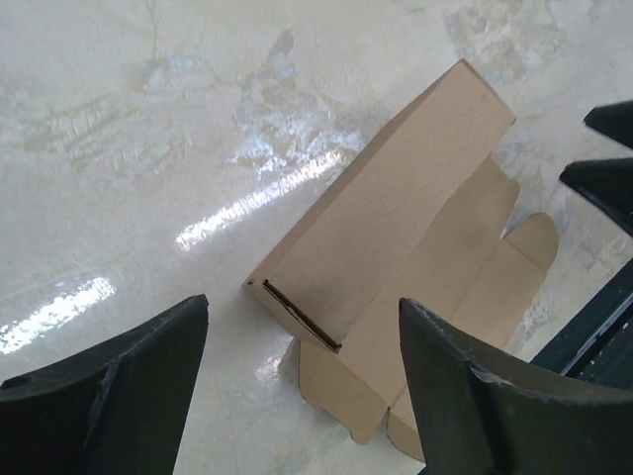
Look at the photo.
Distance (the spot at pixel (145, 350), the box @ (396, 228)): 0.14 metres.
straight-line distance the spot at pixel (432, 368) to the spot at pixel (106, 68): 0.27 metres.
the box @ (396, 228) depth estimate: 0.20 metres.
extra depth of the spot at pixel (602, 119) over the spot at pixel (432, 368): 0.16 metres.
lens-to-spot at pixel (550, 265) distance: 0.35 metres.
